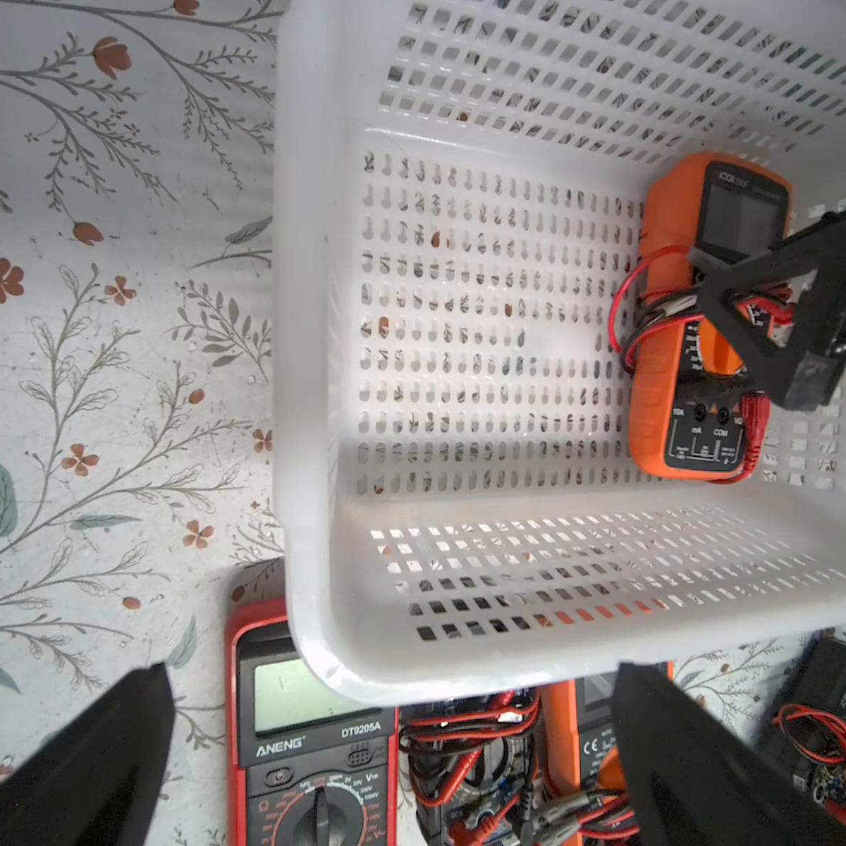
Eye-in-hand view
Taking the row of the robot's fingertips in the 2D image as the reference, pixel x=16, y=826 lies below it.
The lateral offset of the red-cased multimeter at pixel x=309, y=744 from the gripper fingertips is 3.7 cm left.
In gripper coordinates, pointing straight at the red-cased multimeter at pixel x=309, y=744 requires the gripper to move down.
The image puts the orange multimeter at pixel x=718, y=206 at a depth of 27.1 cm.
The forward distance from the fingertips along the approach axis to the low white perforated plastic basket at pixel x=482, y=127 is 23.0 cm.
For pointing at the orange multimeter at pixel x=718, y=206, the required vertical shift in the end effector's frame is up.
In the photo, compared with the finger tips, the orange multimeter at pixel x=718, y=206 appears higher.
